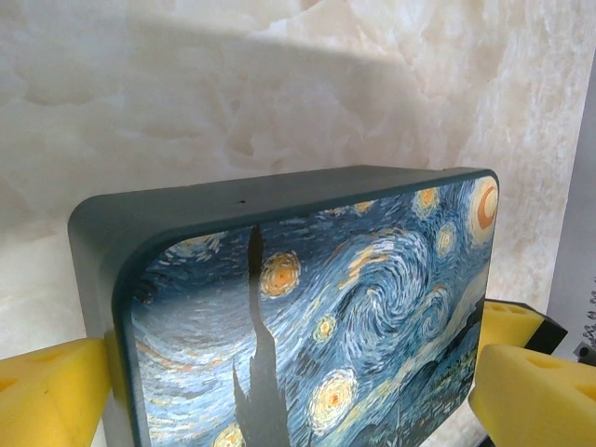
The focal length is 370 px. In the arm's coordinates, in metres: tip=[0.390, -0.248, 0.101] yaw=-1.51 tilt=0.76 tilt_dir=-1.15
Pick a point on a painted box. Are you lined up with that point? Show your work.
Painted box: pixel (299, 309)
Where the gripper would land if lowered vertically: (275, 348)
Error right in the picture ≈ 0.008 m
Error up in the picture ≈ 0.010 m
Picture right, in the arm's axes = (cos(yaw), sin(yaw)) = (cos(-1.51), sin(-1.51)) = (0.061, -0.998)
Picture up, in the arm's axes = (-sin(yaw), cos(yaw)) = (0.998, 0.061)
Move = error right · picture right + error up · picture up = 0.008 · (0.061, -0.998) + 0.010 · (0.998, 0.061) = (0.010, -0.007) m
Target = tip + move = (0.390, -0.248) + (0.010, -0.007) = (0.400, -0.255) m
Distance to move = √(0.010² + (-0.007)²) = 0.012 m
Lined up (within 0.02 m)? 0.012 < 0.02, so yes
